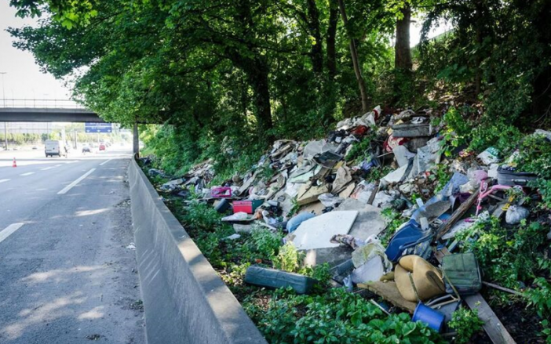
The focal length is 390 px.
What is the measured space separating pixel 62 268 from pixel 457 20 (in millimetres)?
8667

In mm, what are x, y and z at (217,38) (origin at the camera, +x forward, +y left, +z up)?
(12634, 1854, 4315)

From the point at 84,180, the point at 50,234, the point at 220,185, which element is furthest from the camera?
the point at 84,180

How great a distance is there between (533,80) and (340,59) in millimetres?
11016

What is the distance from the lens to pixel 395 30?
15.4 m

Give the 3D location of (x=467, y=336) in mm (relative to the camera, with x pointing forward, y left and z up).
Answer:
(3225, -1573, -1350)

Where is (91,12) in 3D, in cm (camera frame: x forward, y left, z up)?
(727, 340, 294)

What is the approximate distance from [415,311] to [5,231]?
24.5 feet

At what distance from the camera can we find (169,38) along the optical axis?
36.2ft

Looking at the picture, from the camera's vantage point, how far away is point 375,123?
9.95m

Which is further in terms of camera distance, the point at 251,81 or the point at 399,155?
the point at 251,81

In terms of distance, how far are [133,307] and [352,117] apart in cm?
993

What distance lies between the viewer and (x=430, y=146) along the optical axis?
285 inches

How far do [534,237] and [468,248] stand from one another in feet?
2.06

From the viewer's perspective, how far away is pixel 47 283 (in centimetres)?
495

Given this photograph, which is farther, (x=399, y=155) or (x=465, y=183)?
(x=399, y=155)

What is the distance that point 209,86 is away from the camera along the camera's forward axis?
68.4ft

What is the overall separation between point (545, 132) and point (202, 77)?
48.7ft

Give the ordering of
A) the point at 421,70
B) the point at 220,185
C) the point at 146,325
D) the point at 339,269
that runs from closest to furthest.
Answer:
1. the point at 146,325
2. the point at 339,269
3. the point at 421,70
4. the point at 220,185

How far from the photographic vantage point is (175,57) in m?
13.0

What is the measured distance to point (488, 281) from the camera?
3841 mm

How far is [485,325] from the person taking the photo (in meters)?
3.31
